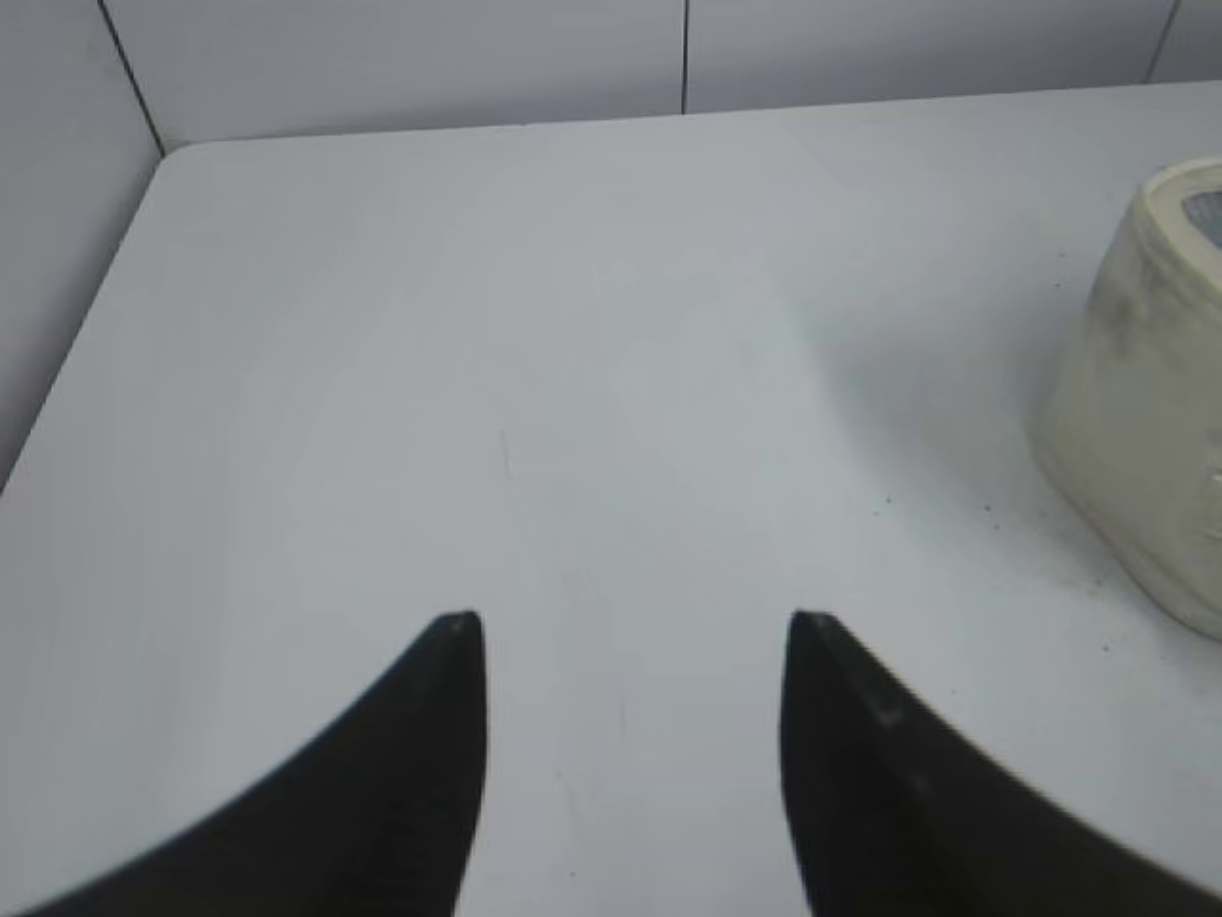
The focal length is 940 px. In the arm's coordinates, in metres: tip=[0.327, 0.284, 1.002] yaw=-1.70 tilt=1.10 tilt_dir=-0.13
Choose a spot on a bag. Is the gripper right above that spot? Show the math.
Bag: at (1146, 423)
Where the gripper would land: below the image
Offset right in the image ≈ 0.210 m
Offset up in the image ≈ 0.203 m
Image right, in the arm's axes = (cos(yaw), sin(yaw)) = (cos(-1.70), sin(-1.70)) = (-0.129, -0.992)
Image up, in the arm's axes = (-sin(yaw), cos(yaw)) = (0.992, -0.129)
Move = offset right × image right + offset up × image up = 0.210 × (-0.129, -0.992) + 0.203 × (0.992, -0.129) = (0.174, -0.235) m
Goal = tip + move = (0.327, 0.284) + (0.174, -0.235) = (0.501, 0.049) m
Length of the move = √(0.174² + (-0.235)²) = 0.292 m
Lined up (within 0.02 m)? 0.292 ≥ 0.02, so no
